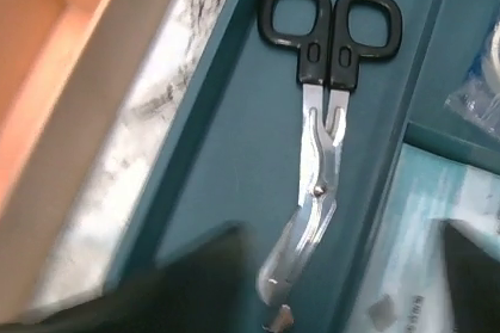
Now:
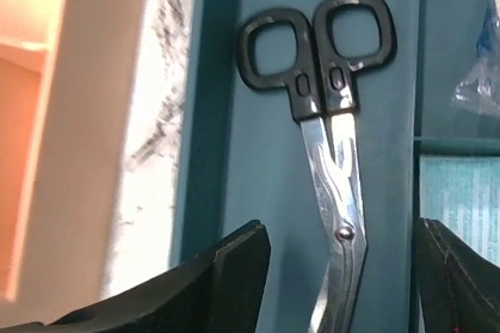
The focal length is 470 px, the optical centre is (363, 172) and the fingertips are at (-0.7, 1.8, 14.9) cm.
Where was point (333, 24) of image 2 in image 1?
[352, 12]
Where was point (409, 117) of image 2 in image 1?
[397, 109]
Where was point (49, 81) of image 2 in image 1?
[97, 19]
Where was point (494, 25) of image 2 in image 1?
[485, 60]
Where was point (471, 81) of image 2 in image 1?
[462, 94]
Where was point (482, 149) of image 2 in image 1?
[453, 153]
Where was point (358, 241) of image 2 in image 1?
[328, 200]
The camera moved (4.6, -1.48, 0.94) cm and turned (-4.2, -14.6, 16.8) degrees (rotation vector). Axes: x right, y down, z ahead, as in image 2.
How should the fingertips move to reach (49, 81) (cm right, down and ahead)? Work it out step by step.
Match in image 1: (97, 19)
Lens distortion: small
Without the rotation = (97, 19) rotated by (4.2, 14.6, -16.8) degrees = (200, 60)
Disparity in x = 200 - 49 = 151 px
Pixels from centre = 200 - 363 = -163 px
Depth = (focal length * move right - pixels from centre * move ahead) / disparity = (470 * 4.6 - (-163) * 0.94) / 151 = (2162 - (-153.22)) / 151 = 2315.22 / 151 = 15.3 cm
Right of the camera: about -10.4 cm
Down from the camera: about -3.0 cm
Offset = (right, down, depth) - fingertips = (-10.4, -3.0, 15.3) - (-0.7, 1.8, 14.9) = (-9.7, -4.8, 0.4) cm
Between the fingers? no
